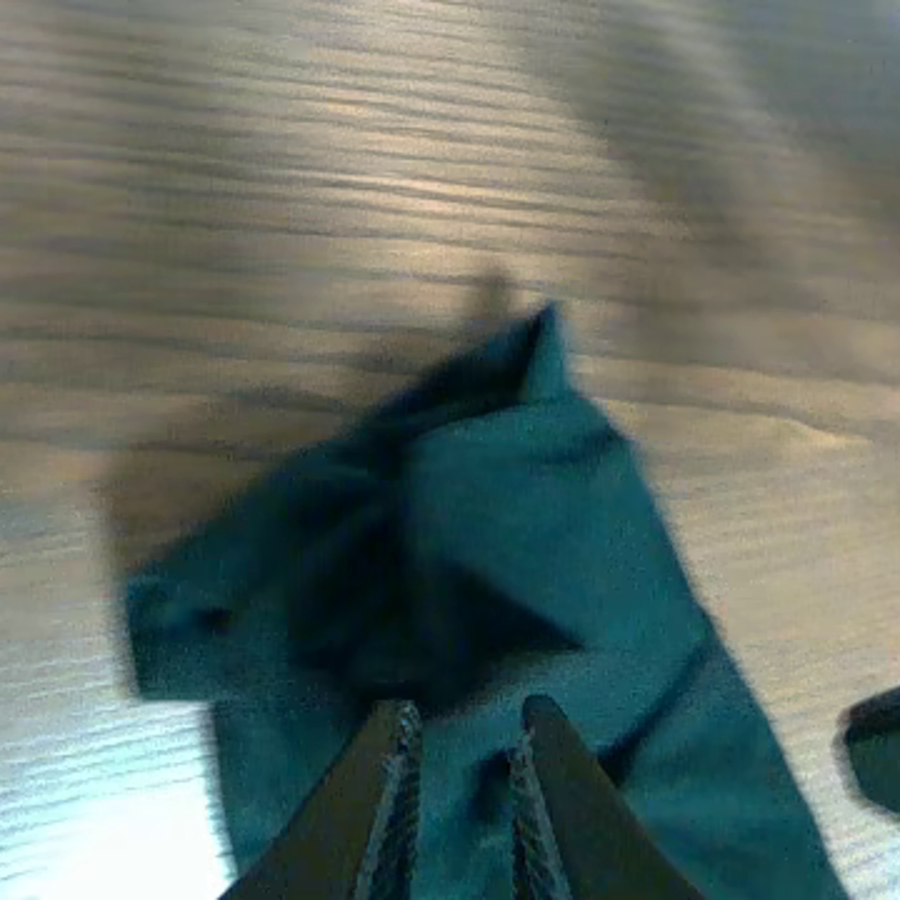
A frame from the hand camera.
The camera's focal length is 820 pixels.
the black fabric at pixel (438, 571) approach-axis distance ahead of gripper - 0.11 metres
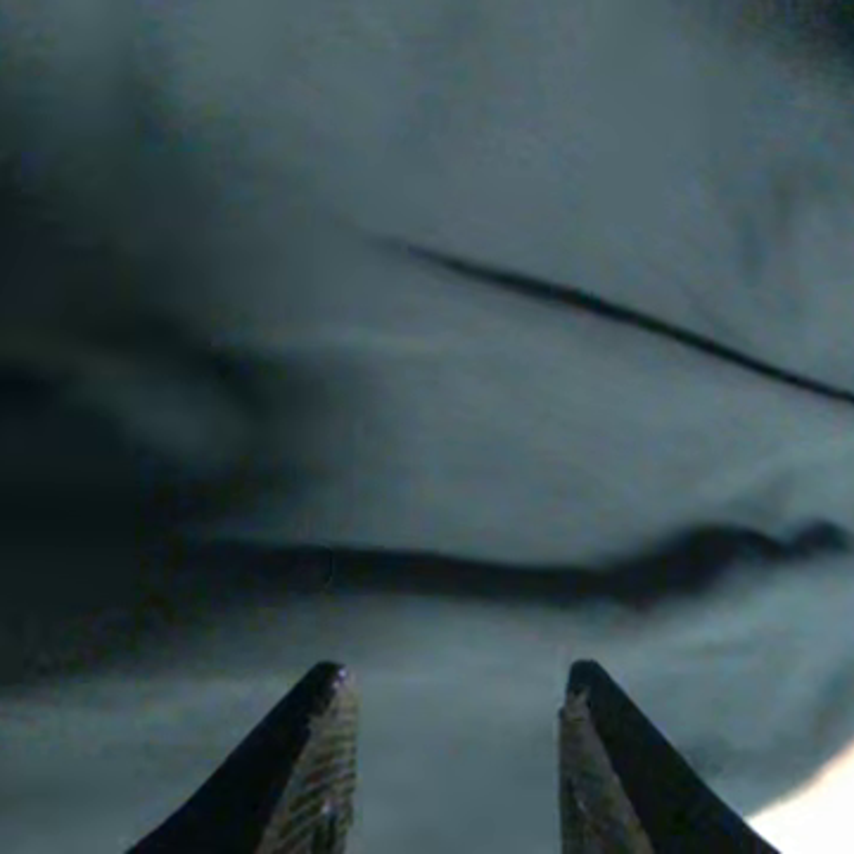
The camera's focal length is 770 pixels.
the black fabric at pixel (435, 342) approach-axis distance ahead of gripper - 0.07 metres
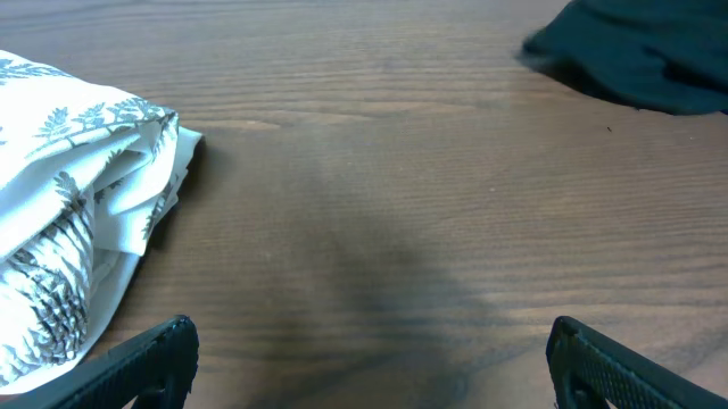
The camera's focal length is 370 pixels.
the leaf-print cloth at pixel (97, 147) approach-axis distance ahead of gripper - 0.08 metres
